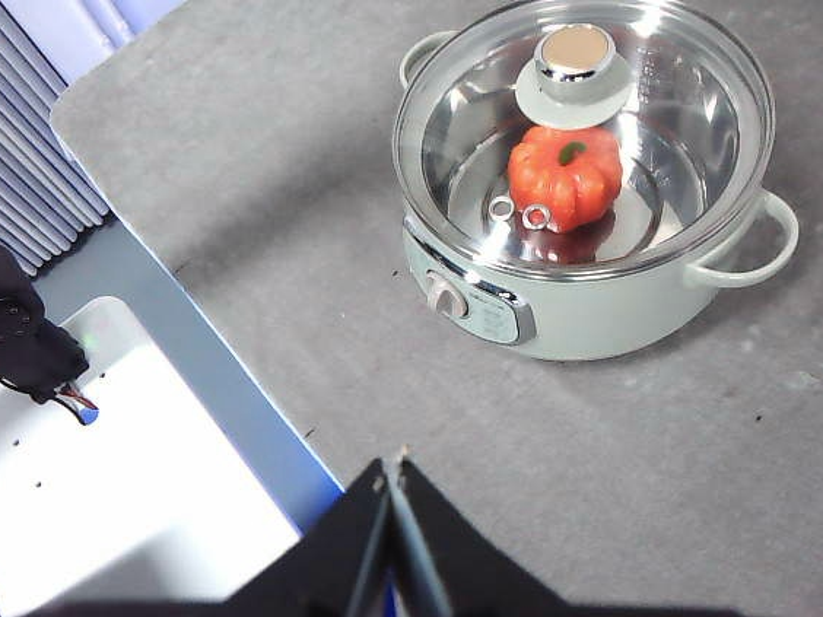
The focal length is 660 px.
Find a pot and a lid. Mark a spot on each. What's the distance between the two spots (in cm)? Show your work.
Pot: at (599, 299), depth: about 40.0 cm
Lid: at (599, 118), depth: about 39.6 cm
Difference in the image plane: about 10.8 cm
Depth difference = 40.0 - 39.6 = 0.4 cm
Straight-line distance = sqrt(difference in the image plane^2 + depth difference^2) = sqrt(10.8^2 + 0.4^2) = 10.8 cm
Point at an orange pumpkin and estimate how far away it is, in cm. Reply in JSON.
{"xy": [565, 174], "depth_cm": 45.8}
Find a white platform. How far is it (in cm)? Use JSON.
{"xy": [75, 498], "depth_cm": 53.9}
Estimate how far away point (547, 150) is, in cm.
46.6
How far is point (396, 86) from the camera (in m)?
0.66
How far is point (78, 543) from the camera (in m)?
0.52
